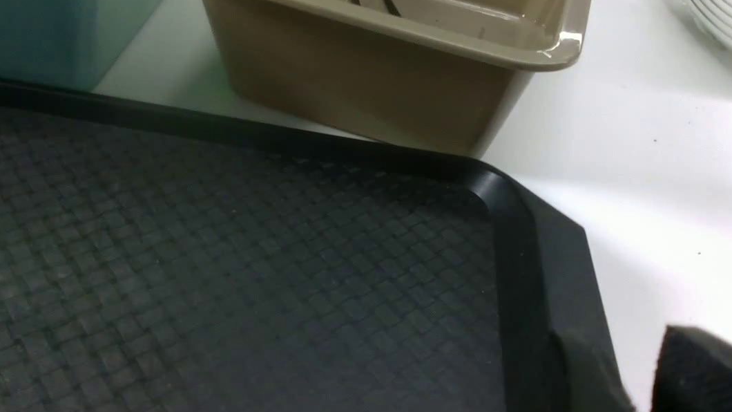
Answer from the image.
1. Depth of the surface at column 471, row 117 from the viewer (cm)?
approximately 34.2 cm
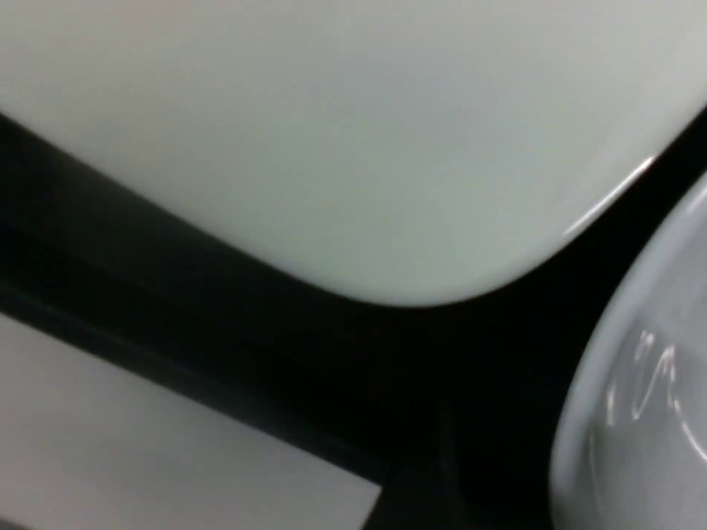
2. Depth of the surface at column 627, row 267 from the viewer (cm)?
approximately 12.9 cm
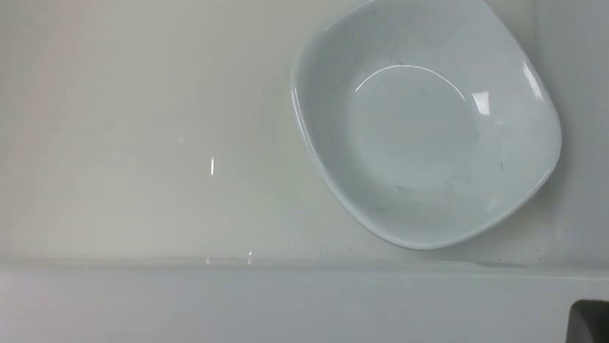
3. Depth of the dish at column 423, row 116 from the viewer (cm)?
approximately 35.1 cm
